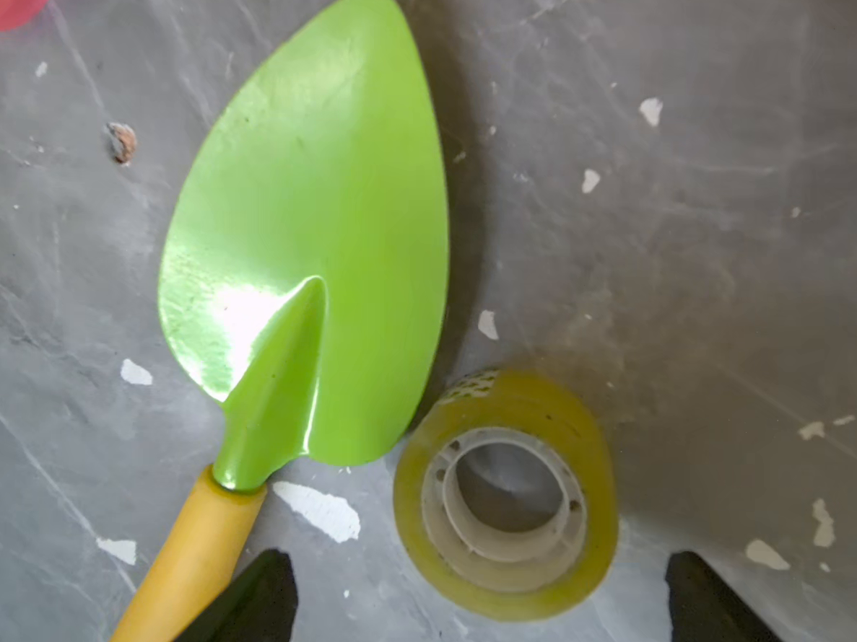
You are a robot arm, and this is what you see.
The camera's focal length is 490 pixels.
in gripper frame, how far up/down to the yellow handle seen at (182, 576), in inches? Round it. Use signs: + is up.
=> -1
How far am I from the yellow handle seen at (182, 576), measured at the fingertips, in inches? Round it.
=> 3
